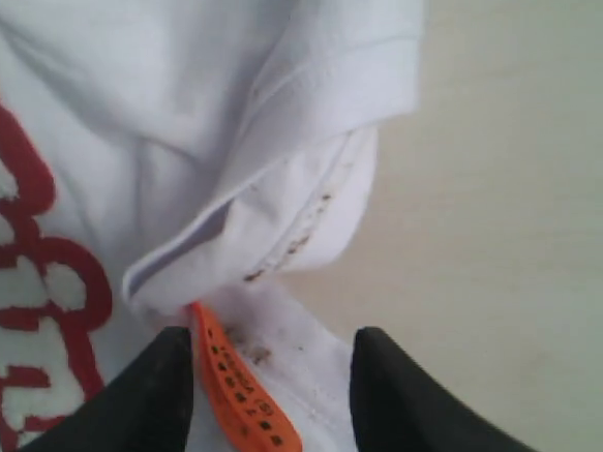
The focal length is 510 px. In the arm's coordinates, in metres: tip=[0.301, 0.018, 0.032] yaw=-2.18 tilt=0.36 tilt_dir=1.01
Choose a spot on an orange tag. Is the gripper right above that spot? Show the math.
Orange tag: pixel (252, 429)
Spot straight below the gripper: (316, 274)
Offset right in the image ≈ -0.001 m
Offset up in the image ≈ -0.014 m
Image right, in the arm's axes = (cos(yaw), sin(yaw)) = (cos(-2.18), sin(-2.18)) = (-0.572, -0.820)
Image up, in the arm's axes = (-sin(yaw), cos(yaw)) = (0.820, -0.572)
Move = offset right × image right + offset up × image up = -0.001 × (-0.572, -0.820) + (-0.014) × (0.820, -0.572) = (-0.011, 0.009) m
Target = tip + move = (0.301, 0.018) + (-0.011, 0.009) = (0.290, 0.027) m
Length of the move = √((-0.011)² + 0.009²) = 0.014 m
Lined up (within 0.02 m)? 0.014 < 0.02, so yes
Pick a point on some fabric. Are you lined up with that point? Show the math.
Fabric: pixel (151, 152)
Spot straight below the gripper: (316, 274)
Offset right in the image ≈ -0.050 m
Offset up in the image ≈ 0.037 m
Image right, in the arm's axes = (cos(yaw), sin(yaw)) = (cos(-2.18), sin(-2.18)) = (-0.572, -0.820)
Image up, in the arm's axes = (-sin(yaw), cos(yaw)) = (0.820, -0.572)
Move = offset right × image right + offset up × image up = -0.050 × (-0.572, -0.820) + 0.037 × (0.820, -0.572) = (0.059, 0.020) m
Target = tip + move = (0.301, 0.018) + (0.059, 0.020) = (0.360, 0.038) m
Length of the move = √(0.059² + 0.020²) = 0.062 m
Lined up (within 0.02 m)? 0.062 ≥ 0.02, so no
